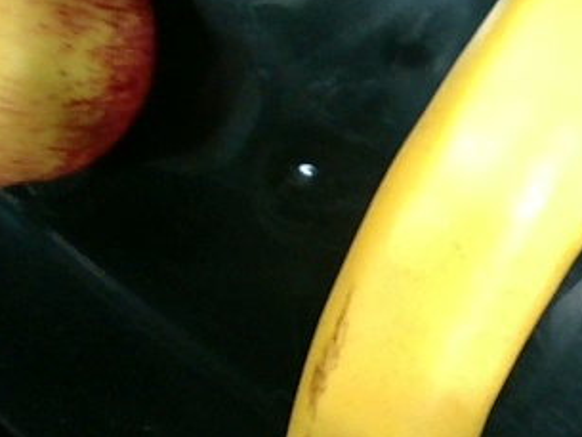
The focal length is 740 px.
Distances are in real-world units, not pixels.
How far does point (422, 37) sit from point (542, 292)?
7.6cm

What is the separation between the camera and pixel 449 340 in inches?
4.84

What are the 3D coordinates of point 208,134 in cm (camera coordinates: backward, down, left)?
(-18.7, -2.0, 1.9)

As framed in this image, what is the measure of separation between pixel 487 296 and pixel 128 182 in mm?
104

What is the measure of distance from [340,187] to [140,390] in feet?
0.250

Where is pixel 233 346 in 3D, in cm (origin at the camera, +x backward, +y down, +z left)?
(-19.3, 3.3, 1.4)

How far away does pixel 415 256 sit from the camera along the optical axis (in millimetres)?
125

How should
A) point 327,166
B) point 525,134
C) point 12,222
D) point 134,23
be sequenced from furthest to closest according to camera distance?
1. point 12,222
2. point 327,166
3. point 134,23
4. point 525,134

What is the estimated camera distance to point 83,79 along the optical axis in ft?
0.459

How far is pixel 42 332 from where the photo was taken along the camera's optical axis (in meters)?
0.205

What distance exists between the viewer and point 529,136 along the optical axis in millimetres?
118

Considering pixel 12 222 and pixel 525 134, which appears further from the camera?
pixel 12 222

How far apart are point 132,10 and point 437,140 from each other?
0.213 ft

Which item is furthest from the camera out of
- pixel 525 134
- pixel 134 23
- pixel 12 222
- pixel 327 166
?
pixel 12 222

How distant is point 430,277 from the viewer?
124 mm

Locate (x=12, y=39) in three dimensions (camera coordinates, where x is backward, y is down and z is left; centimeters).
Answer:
(-13.0, -2.8, 4.4)

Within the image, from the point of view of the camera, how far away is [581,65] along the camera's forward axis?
116mm

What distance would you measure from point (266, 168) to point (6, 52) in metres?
0.069

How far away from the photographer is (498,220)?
120mm

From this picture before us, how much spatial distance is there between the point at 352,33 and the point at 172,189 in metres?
0.058

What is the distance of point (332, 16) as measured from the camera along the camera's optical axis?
178 millimetres

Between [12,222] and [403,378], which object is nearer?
[403,378]
